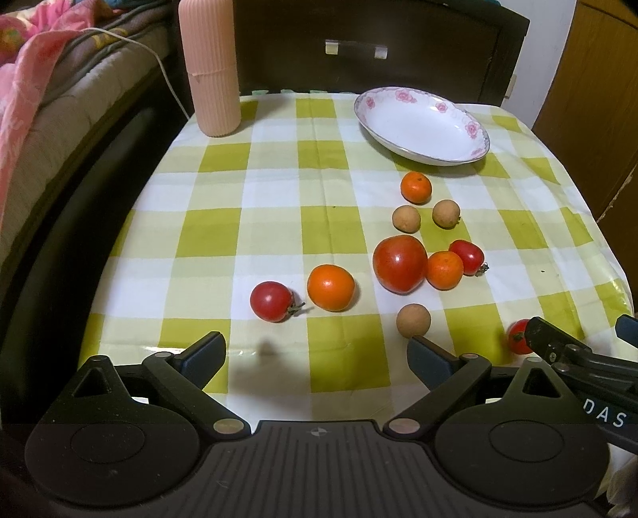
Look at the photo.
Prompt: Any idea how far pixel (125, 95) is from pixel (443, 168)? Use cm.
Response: Looks like 40.4 cm.

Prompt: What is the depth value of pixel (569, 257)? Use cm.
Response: 26.2 cm from the camera.

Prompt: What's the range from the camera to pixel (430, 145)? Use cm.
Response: It's roughly 34.1 cm from the lens.

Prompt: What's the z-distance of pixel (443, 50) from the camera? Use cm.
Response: The depth is 33.8 cm.

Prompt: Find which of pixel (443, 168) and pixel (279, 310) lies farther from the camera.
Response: pixel (443, 168)

